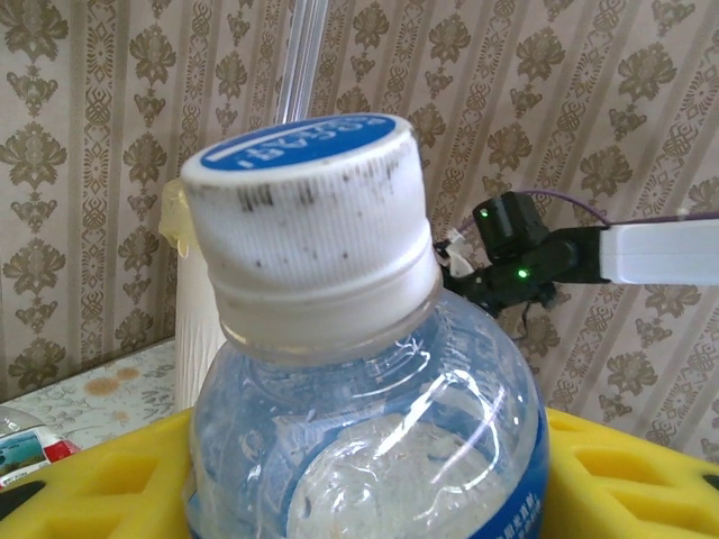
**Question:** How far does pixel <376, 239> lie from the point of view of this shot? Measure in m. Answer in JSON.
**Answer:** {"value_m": 0.065}

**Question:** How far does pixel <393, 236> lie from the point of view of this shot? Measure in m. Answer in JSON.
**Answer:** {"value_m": 0.067}

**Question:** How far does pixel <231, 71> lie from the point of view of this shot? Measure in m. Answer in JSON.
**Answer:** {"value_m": 0.684}

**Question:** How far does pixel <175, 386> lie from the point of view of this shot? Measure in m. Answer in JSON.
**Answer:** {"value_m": 0.511}

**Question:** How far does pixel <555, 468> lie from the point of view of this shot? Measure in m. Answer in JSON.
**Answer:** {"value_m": 0.068}

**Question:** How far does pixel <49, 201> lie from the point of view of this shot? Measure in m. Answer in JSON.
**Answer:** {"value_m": 0.515}

